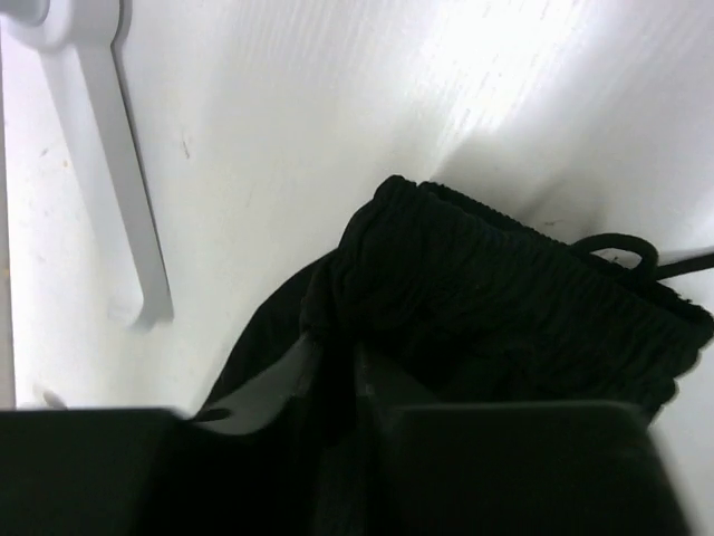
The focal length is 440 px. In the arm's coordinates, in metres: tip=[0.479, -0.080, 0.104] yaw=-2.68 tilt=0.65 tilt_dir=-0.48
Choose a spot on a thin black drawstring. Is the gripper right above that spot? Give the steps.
Thin black drawstring: at (645, 270)
Going straight down, the gripper lands at: (411, 261)
Offset right in the image ≈ 0.093 m
Offset up in the image ≈ 0.013 m, after correcting for the viewing angle (in raw pixels, the point is below the landing spot)
Image right, in the arm's axes = (cos(yaw), sin(yaw)) = (cos(-2.68), sin(-2.68)) = (-0.895, -0.445)
Image up, in the arm's axes = (-sin(yaw), cos(yaw)) = (0.445, -0.895)
Move = offset right × image right + offset up × image up = 0.093 × (-0.895, -0.445) + 0.013 × (0.445, -0.895) = (-0.077, -0.053) m
Target = tip + move = (0.479, -0.080) + (-0.077, -0.053) = (0.402, -0.133) m
Distance to move = √((-0.077)² + (-0.053)²) = 0.093 m
Lined up (within 0.02 m)? 0.093 ≥ 0.02, so no
